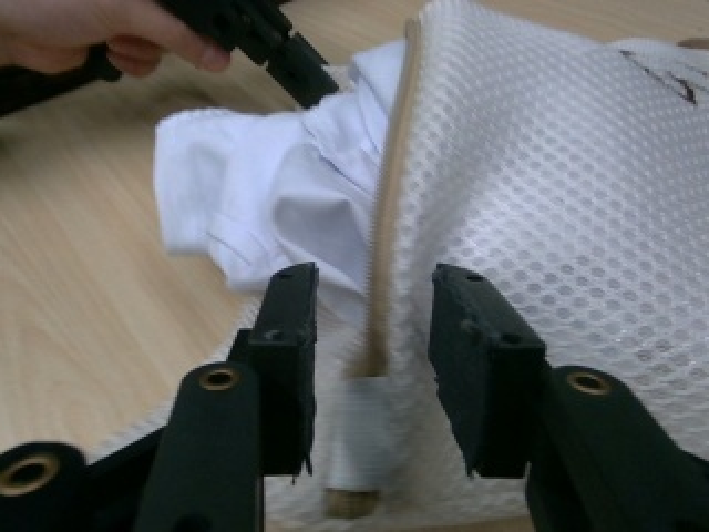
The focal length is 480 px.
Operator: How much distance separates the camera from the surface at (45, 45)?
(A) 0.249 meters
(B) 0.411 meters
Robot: A
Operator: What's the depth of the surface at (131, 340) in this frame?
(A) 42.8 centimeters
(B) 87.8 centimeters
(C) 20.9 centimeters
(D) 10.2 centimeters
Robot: C
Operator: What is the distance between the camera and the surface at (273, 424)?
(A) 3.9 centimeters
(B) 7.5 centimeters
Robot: B
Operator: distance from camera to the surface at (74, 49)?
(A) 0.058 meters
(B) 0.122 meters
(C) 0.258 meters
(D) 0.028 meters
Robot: C
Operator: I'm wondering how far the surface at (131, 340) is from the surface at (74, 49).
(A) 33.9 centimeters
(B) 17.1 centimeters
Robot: B
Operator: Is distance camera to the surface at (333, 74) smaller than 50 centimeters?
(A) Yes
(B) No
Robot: A
